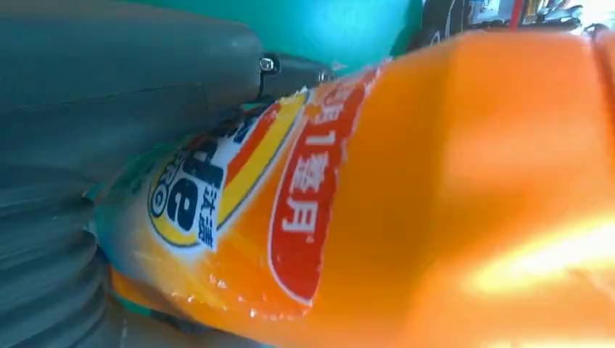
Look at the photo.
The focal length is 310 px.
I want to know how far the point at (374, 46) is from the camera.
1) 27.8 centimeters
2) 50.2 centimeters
2)
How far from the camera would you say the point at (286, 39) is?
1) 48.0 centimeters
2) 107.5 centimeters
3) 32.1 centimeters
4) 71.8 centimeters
3)
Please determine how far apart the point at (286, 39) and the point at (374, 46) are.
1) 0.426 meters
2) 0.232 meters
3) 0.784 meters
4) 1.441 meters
2)
